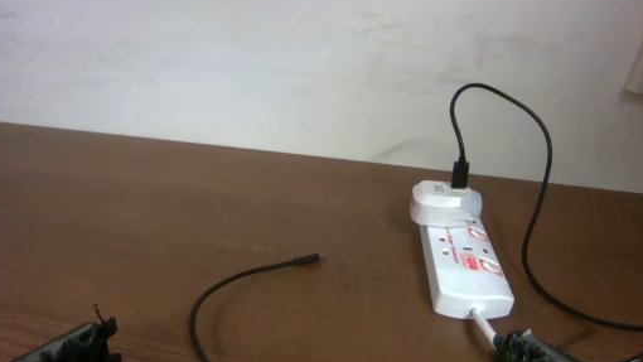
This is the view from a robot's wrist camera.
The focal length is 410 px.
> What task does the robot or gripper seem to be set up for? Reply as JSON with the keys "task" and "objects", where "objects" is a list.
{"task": "handling or plugging in a cable", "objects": ["black cable", "white power strip", "white plug-in adapter"]}
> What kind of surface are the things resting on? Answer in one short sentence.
They are resting on a flat brown surface that looks like a tabletop.
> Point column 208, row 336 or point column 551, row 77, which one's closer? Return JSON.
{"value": "point column 208, row 336"}
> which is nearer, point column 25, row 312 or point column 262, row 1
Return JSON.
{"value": "point column 25, row 312"}
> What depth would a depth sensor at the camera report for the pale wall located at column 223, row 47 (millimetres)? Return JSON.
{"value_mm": 576}
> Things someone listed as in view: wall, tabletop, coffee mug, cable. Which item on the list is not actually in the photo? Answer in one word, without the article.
Mug
